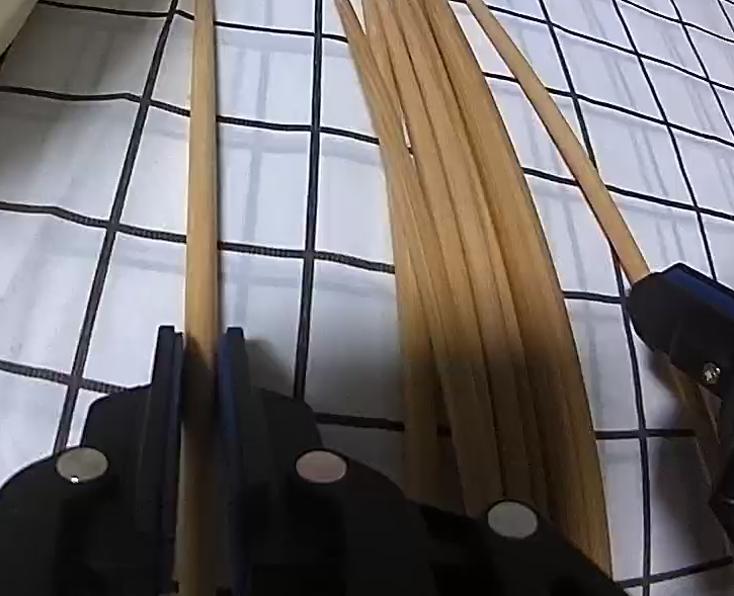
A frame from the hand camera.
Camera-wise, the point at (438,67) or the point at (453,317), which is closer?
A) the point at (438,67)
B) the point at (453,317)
B)

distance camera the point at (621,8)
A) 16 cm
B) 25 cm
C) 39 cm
B)

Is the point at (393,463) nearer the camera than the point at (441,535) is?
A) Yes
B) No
B)

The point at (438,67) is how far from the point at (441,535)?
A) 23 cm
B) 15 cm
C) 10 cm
B)

